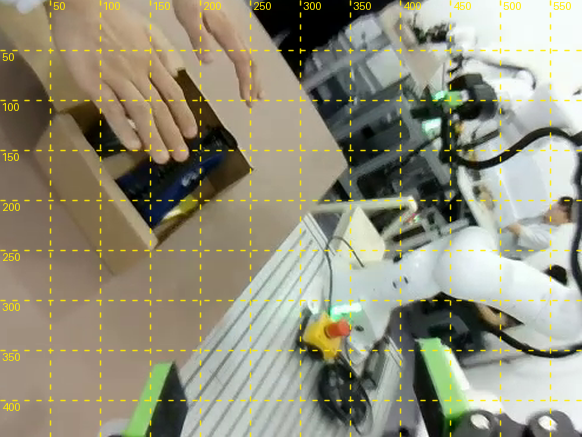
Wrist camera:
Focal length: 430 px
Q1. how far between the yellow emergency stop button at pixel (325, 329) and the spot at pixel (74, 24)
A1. roughly 73.2 centimeters

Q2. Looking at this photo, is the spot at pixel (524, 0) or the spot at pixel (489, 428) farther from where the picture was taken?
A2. the spot at pixel (524, 0)

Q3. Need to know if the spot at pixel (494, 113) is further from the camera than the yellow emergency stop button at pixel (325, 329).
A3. nope

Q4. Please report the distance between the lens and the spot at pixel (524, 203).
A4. roughly 229.4 centimeters

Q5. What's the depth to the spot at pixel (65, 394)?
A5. roughly 36.8 centimeters

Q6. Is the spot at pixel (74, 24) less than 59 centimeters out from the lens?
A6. yep

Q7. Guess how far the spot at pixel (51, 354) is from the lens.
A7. roughly 37.4 centimeters

